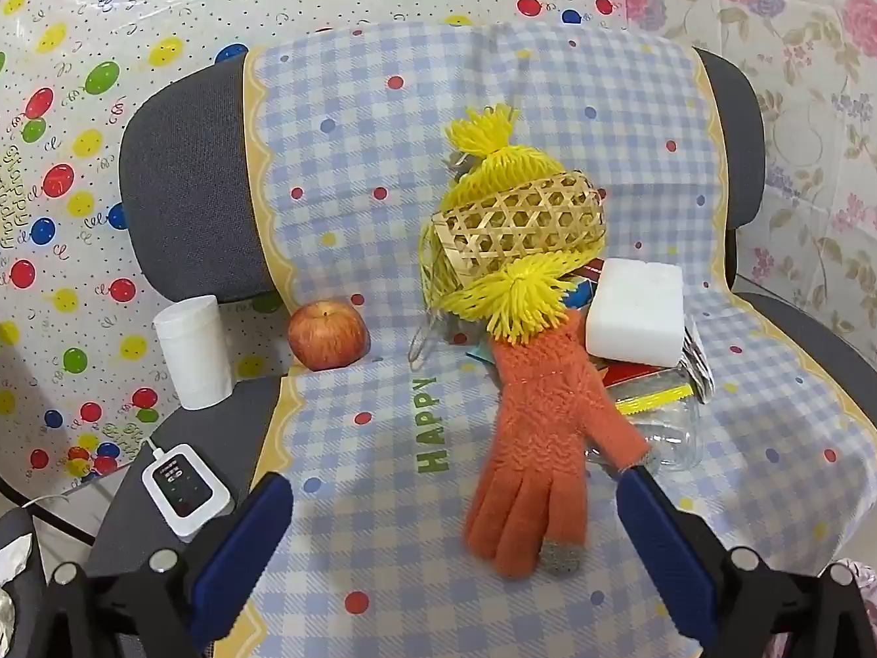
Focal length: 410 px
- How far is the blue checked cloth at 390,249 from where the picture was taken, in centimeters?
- 39.4 cm.
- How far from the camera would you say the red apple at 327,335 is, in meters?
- 0.385 m.
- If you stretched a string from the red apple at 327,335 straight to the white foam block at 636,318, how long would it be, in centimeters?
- 28.0 cm.
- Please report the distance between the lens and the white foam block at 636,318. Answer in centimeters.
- 25.3 cm.
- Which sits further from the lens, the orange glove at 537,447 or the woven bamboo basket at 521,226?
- The woven bamboo basket.
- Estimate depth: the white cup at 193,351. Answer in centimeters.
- 34.6 cm.
